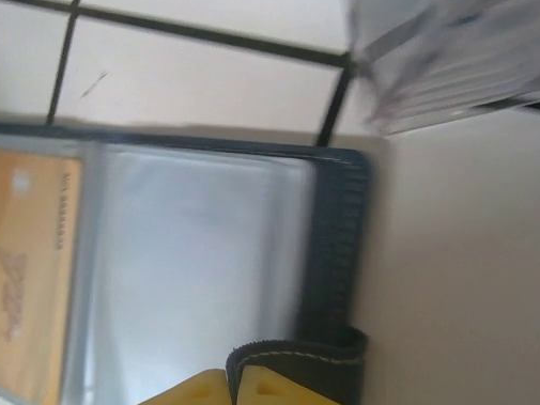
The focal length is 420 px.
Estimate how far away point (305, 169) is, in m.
0.102
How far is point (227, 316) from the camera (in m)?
0.113
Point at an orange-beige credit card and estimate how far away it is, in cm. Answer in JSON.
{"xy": [22, 197], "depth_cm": 14.5}
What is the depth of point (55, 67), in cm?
15.0
